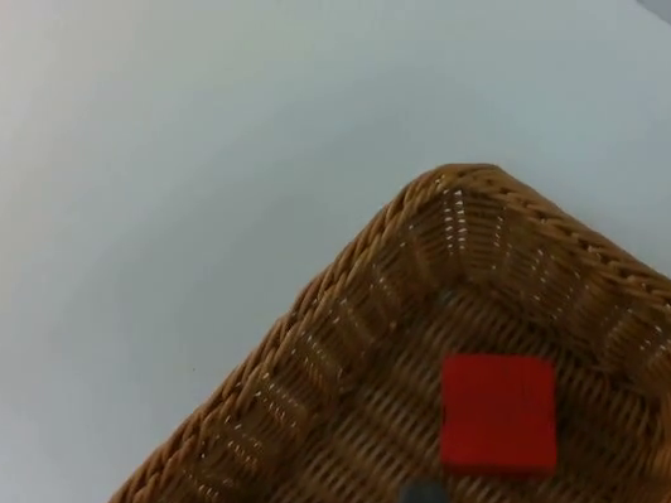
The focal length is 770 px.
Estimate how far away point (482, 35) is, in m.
0.475
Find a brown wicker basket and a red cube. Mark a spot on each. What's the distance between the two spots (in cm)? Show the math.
Brown wicker basket: at (308, 440), depth ≈ 38.9 cm
Red cube: at (498, 427), depth ≈ 32.9 cm
Offset across the image ≈ 8.8 cm
Depth offset = 38.9 − 32.9 = 6.0 cm
Straight-line distance = √(offset across the image² + depth offset²) = √(8.8² + 6.0²) = 10.7 cm
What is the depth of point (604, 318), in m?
0.368
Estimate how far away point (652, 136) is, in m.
0.440
